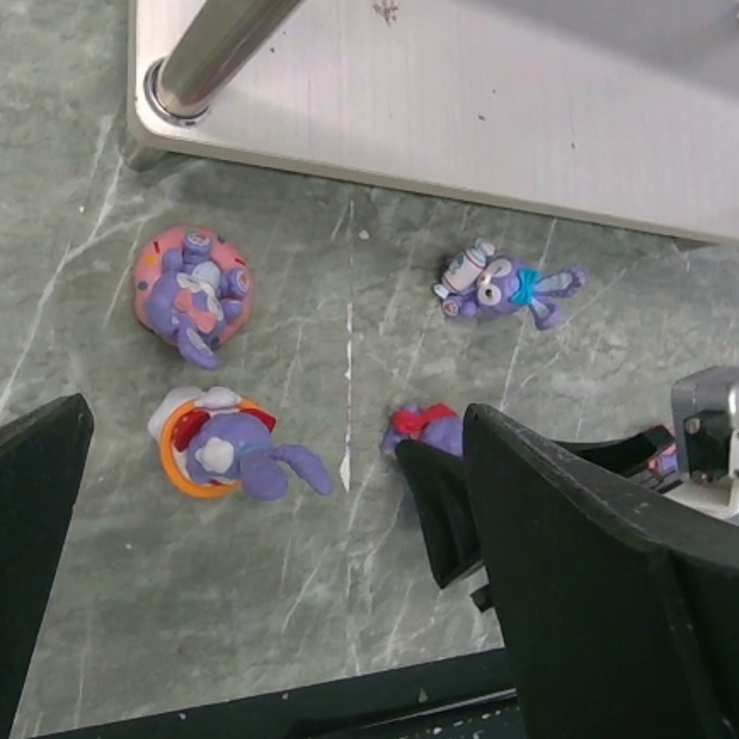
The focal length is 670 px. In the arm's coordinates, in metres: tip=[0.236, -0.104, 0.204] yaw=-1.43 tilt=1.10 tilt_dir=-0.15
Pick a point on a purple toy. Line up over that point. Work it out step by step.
Purple toy: at (484, 283)
Going straight down, the gripper lands at: (86, 421)
Gap right in the picture: about 0.218 m
Gap up in the picture: about 0.085 m
Picture right, in the arm's axes = (cos(yaw), sin(yaw)) = (cos(-1.43), sin(-1.43)) = (0.140, -0.990)
Picture up, in the arm's axes = (-sin(yaw), cos(yaw)) = (0.990, 0.140)
Move = gap right * picture right + gap up * picture up = 0.218 * (0.140, -0.990) + 0.085 * (0.990, 0.140) = (0.115, -0.204) m
Goal = tip + move = (0.236, -0.104) + (0.115, -0.204) = (0.351, -0.308) m
Distance to move = sqrt(0.115^2 + (-0.204)^2) = 0.234 m
Lined up to begin with (within 0.02 m)? 0.234 >= 0.02, so no
